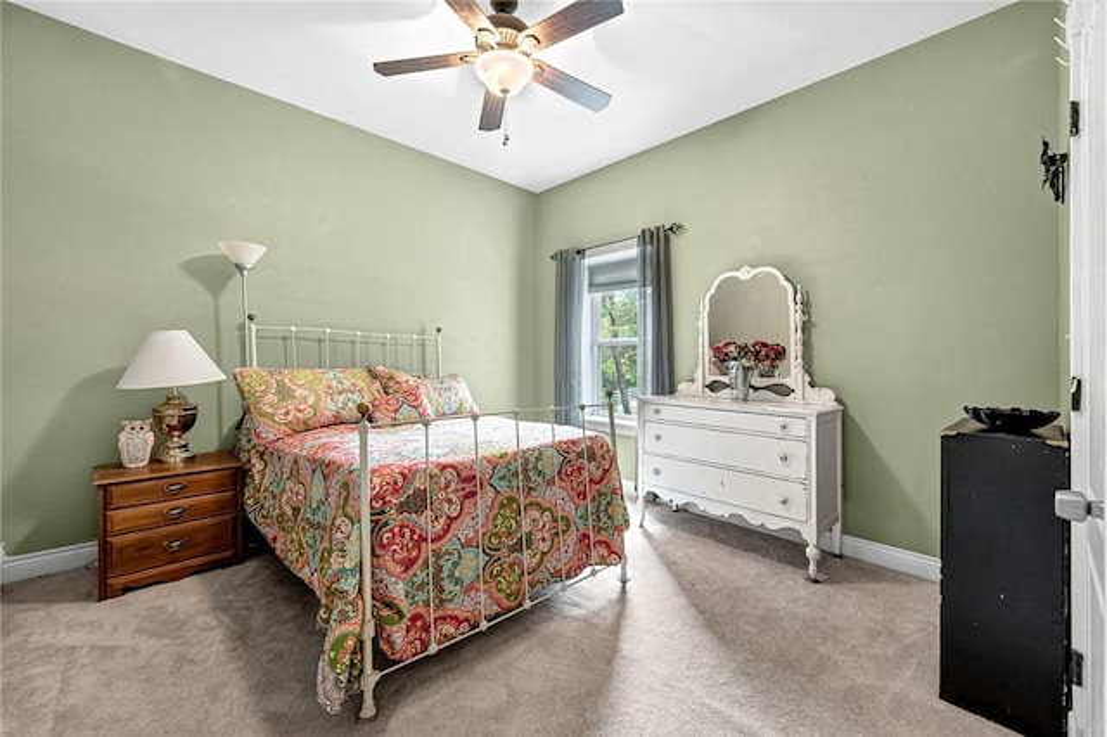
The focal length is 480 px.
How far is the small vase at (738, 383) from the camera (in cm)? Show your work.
Edge pixels: (739, 361), (739, 401)
Real size ≈ 25.1 cm
Apparent size = 401 - 361 = 40 px
Distance from the camera = focal length · real size / apparent size = 480 · 25.1 / 40 = 301.2 cm
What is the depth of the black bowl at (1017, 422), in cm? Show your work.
Edge pixels: (964, 413), (1060, 415)
Real size ≈ 30.7 cm
Apparent size = √((1060 - 964)² + (415 - 413)²) = 96 px
Distance from the camera = focal length · real size / apparent size = 480 · 30.7 / 96 = 153.5 cm
